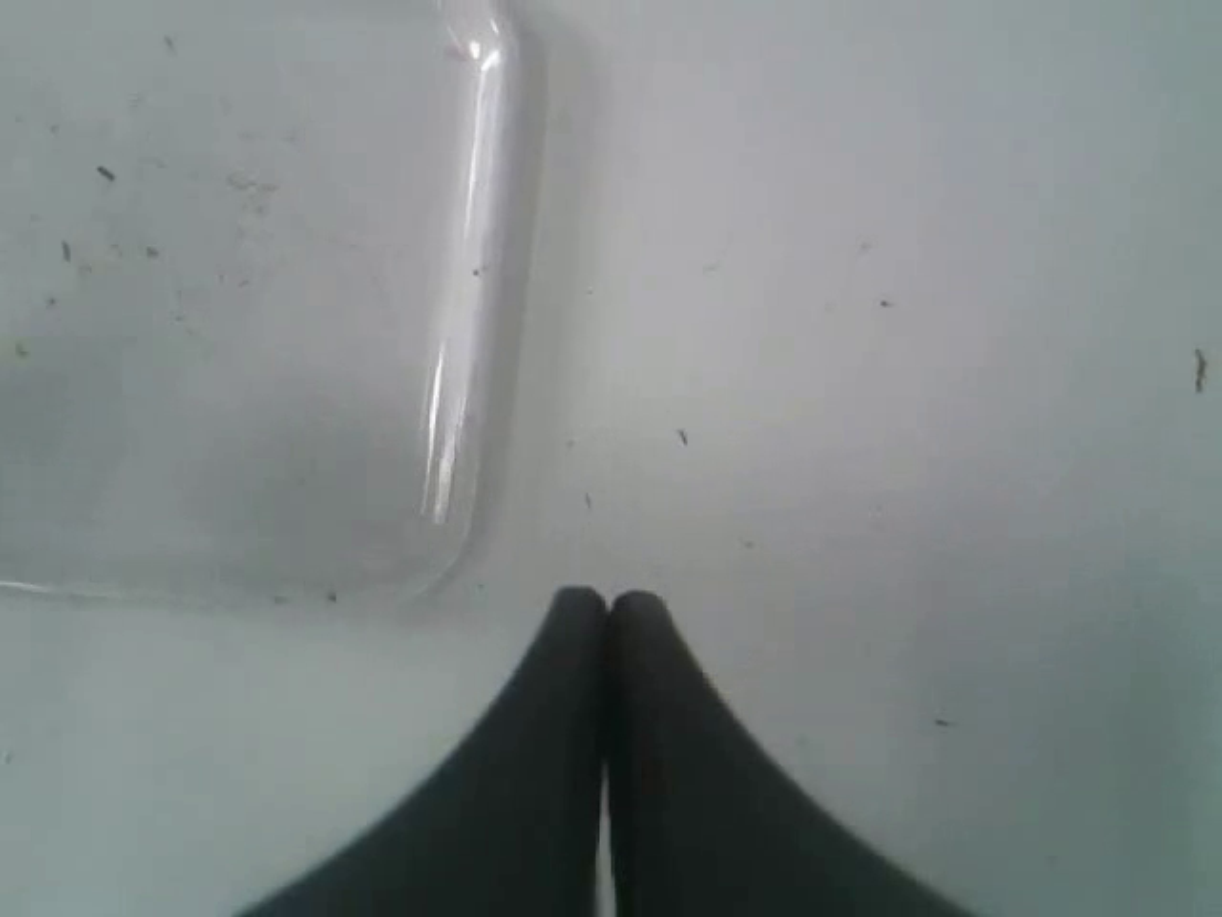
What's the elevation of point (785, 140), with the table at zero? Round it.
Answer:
0in
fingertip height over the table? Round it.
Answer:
6in
